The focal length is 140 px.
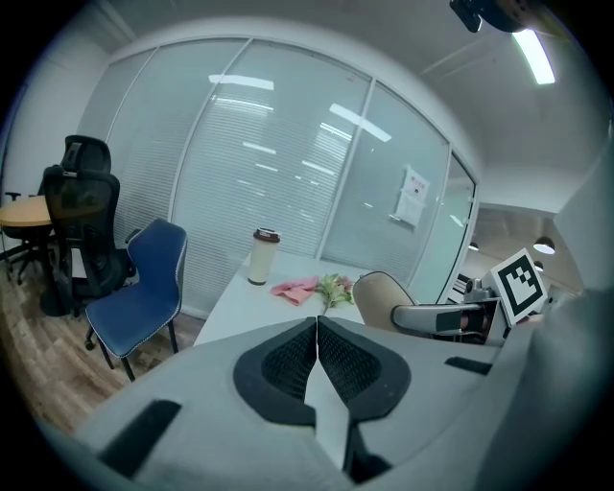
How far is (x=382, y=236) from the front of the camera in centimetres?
111.1

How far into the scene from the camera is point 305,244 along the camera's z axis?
98.3cm

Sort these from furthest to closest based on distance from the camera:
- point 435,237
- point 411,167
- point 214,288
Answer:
point 435,237 > point 411,167 > point 214,288

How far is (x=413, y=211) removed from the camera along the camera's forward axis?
1.12 metres

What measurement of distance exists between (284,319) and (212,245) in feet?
2.58

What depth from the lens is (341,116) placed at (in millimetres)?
811

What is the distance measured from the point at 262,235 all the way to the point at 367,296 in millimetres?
340

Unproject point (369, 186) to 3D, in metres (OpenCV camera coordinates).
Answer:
(0.437, -0.440, 0.988)

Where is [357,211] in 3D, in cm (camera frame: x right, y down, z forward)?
(34.0, -25.1, 101.6)

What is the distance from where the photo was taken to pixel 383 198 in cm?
103.4

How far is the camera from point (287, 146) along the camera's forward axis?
803 millimetres

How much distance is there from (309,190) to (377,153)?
617 mm

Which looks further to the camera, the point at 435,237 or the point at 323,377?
the point at 435,237

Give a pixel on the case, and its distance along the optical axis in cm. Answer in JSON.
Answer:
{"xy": [380, 291], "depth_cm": 19.0}

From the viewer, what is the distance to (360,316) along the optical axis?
46.1 centimetres

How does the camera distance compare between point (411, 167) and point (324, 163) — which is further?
point (411, 167)

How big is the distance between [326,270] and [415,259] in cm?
105.6

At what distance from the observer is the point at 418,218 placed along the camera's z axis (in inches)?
45.10
